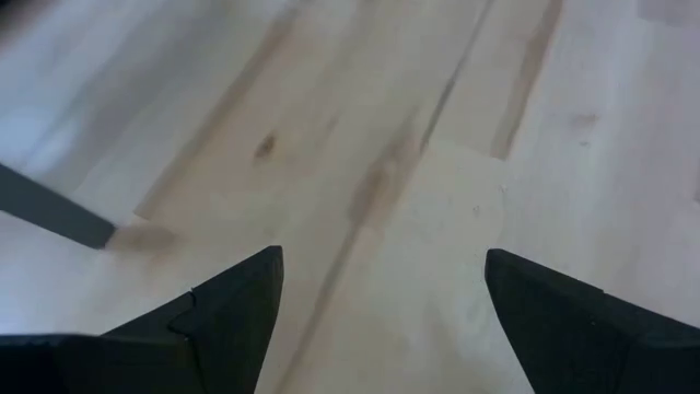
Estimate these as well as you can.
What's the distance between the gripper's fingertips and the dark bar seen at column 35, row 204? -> approximately 6.0 in
